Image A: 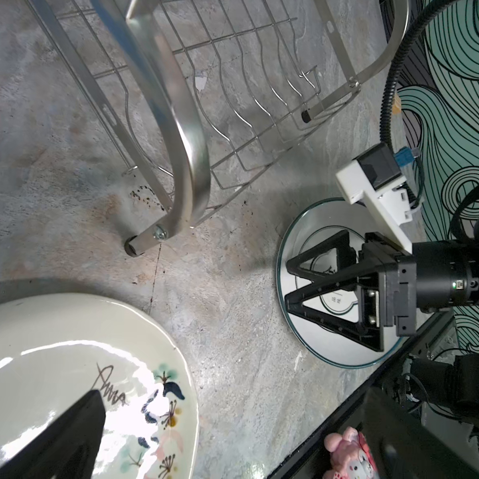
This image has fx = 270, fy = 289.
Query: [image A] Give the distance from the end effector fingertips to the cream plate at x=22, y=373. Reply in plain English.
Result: From the fingertips, the distance to the cream plate at x=22, y=373 comes to 15.2 cm.
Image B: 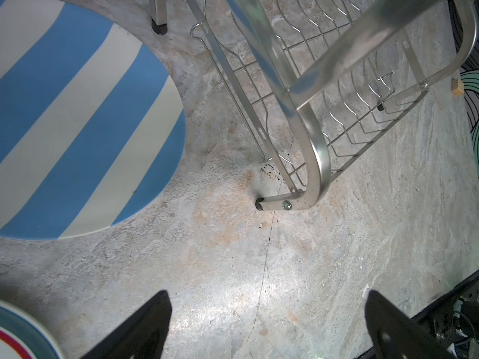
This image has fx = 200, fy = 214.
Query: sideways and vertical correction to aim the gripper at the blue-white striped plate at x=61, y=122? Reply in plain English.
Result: In the plane normal to the approach direction, the tool must move to align with the blue-white striped plate at x=61, y=122 by 18.7 cm left and 5.1 cm up.
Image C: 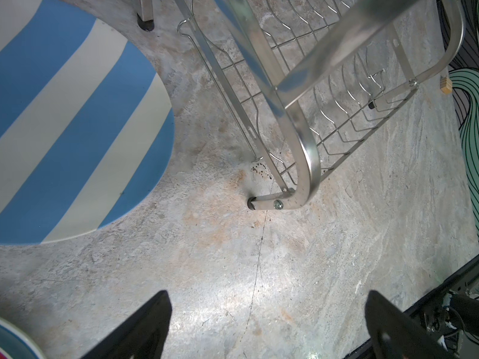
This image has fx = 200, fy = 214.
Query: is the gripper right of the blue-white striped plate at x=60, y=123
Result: Yes
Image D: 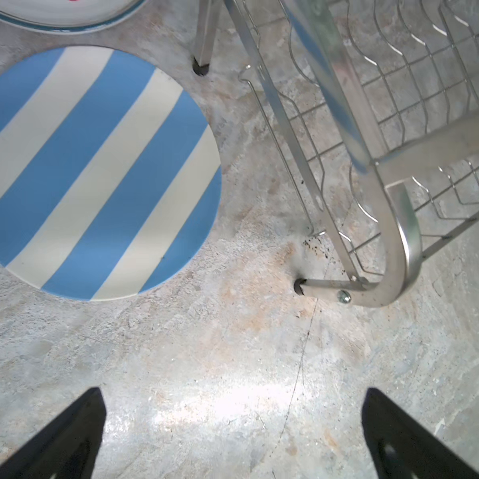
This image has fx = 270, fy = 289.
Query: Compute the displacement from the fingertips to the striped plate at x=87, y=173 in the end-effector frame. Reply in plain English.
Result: Seen from the gripper's frame, the fingertips reach the striped plate at x=87, y=173 by moving 12.3 cm left, 3.6 cm up and 17.3 cm forward.
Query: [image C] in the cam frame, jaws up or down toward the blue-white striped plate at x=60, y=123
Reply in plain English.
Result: For the jaws to point directly at the blue-white striped plate at x=60, y=123, the camera frame direction is up.
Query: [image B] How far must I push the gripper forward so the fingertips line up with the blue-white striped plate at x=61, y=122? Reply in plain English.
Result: The forward offset of the blue-white striped plate at x=61, y=122 from the gripper's fingertips along the gripper's pointing direction is 13.1 cm.
